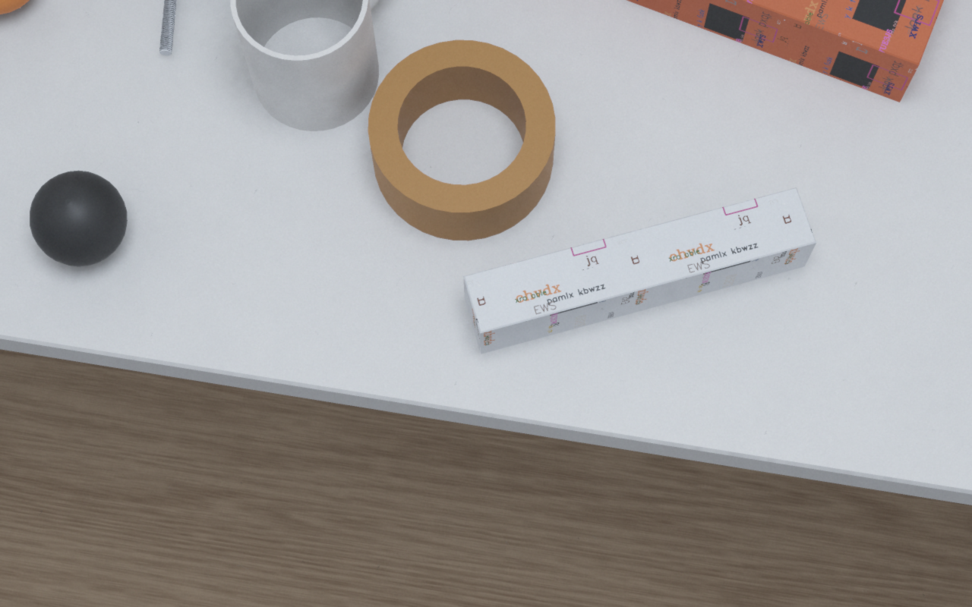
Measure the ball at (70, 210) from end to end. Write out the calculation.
True span ≈ 5.6 cm
Opposite edges: (44, 184), (112, 253)
Span in the image = √((112 - 44)² + (253 - 184)²) = 97 px
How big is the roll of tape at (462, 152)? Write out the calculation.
True span ≈ 12.0 cm
Opposite edges: (462, 40), (462, 240)
Span in the image = 240 - 40 = 200 px
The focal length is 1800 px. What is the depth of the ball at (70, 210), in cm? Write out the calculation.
Depth = focal length × true span / span in the image = 1800 × 5.6 / 97 = 103.9 cm
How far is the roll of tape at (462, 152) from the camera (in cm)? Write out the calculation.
Depth = focal length × true span / span in the image = 1800 × 12.0 / 200 = 108.0 cm
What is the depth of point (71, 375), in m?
1.81
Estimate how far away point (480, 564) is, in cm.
174.8
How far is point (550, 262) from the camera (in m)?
1.04
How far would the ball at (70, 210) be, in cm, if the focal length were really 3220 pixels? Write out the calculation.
Depth = focal length × true span / span in the image = 3220 × 5.6 / 97 = 185.9 cm
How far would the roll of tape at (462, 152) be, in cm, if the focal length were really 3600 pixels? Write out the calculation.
Depth = focal length × true span / span in the image = 3600 × 12.0 / 200 = 216.0 cm
